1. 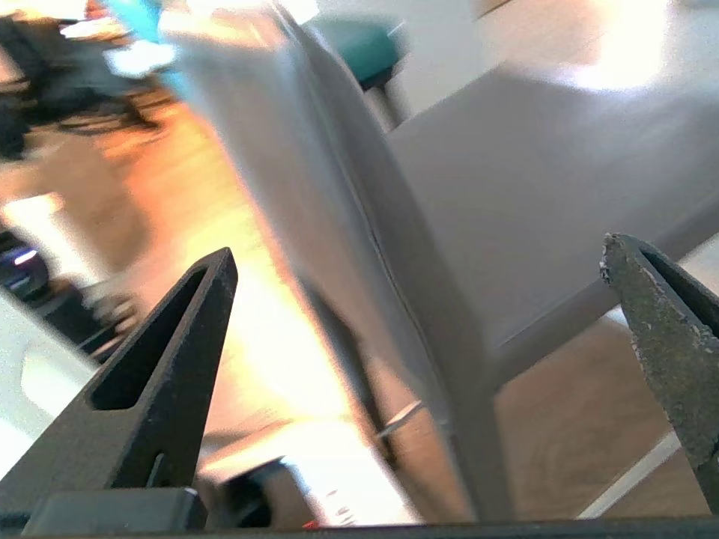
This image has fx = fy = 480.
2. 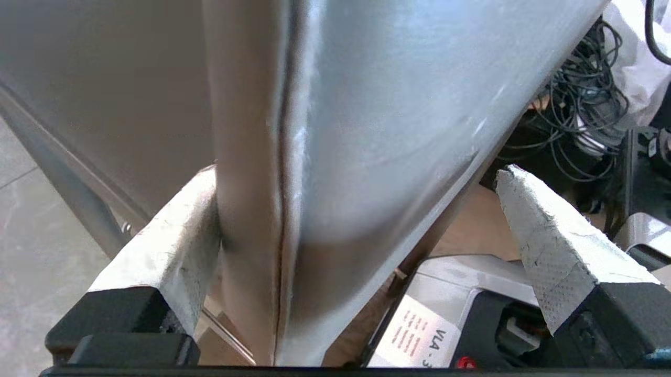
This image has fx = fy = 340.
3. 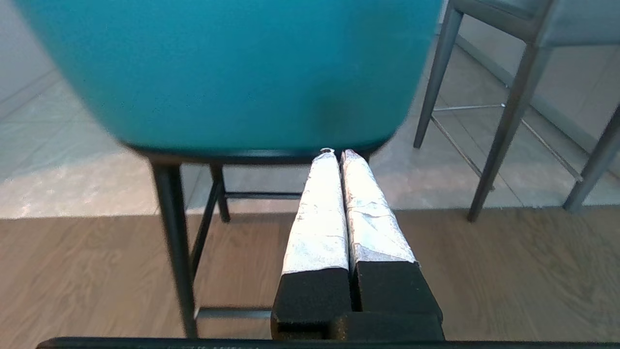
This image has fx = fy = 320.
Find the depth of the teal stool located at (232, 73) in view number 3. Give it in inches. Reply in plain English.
The depth is 10.2 in.
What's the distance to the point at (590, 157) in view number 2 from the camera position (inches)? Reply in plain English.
Maybe 31.9 in.
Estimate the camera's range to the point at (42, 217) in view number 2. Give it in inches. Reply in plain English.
Its depth is about 30.0 in.
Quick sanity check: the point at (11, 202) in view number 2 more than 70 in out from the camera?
Nope
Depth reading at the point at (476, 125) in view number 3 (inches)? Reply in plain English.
Somewhere near 54.9 in.
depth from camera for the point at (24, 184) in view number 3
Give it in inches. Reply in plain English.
I'd estimate 43.4 in.
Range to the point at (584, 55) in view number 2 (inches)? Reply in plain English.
About 33.2 in.
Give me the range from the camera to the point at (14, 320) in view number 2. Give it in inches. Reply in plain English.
Maybe 24.6 in.
